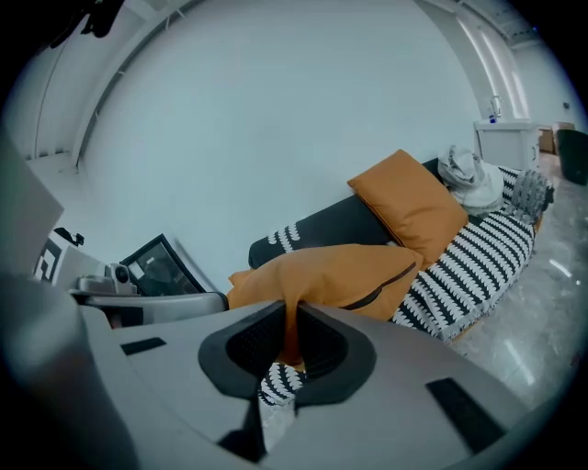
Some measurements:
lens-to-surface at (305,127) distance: 58.5 centimetres.
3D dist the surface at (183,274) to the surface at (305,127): 120.8 centimetres.
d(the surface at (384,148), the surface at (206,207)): 106.4 centimetres.
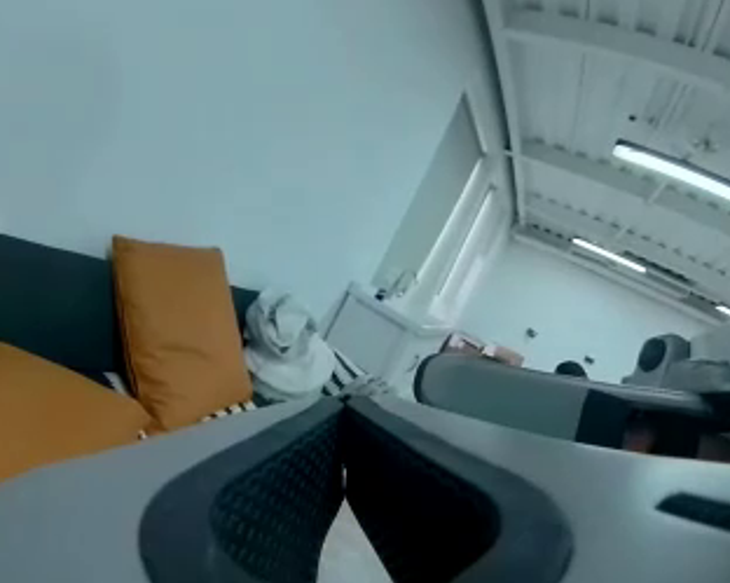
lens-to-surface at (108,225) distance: 79.5 centimetres.
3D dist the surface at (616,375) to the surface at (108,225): 618.0 centimetres.
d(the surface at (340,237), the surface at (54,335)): 126.7 centimetres.
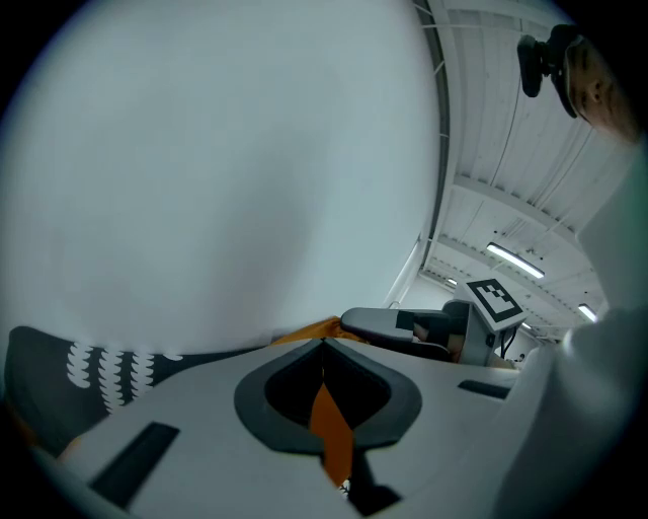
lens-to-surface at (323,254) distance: 48.3 centimetres.
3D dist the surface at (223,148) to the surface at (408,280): 443.4 centimetres.
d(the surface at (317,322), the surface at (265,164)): 60.6 centimetres.
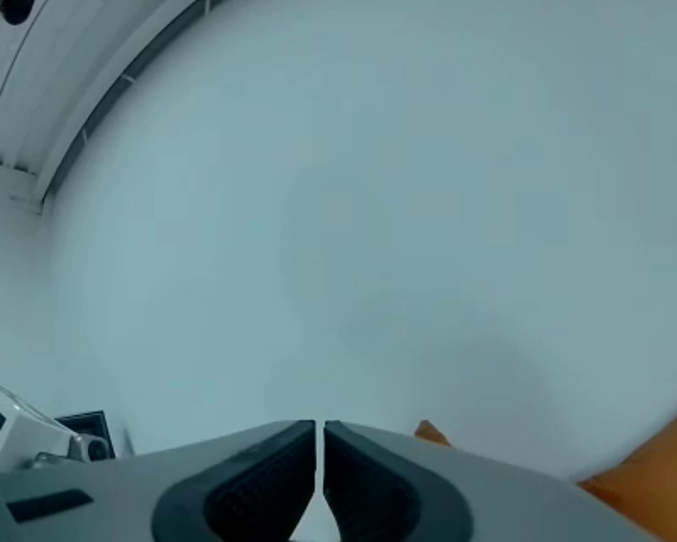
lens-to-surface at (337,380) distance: 41.9 centimetres.
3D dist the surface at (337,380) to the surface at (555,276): 39.2 centimetres.
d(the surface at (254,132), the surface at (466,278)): 57.3 centimetres.
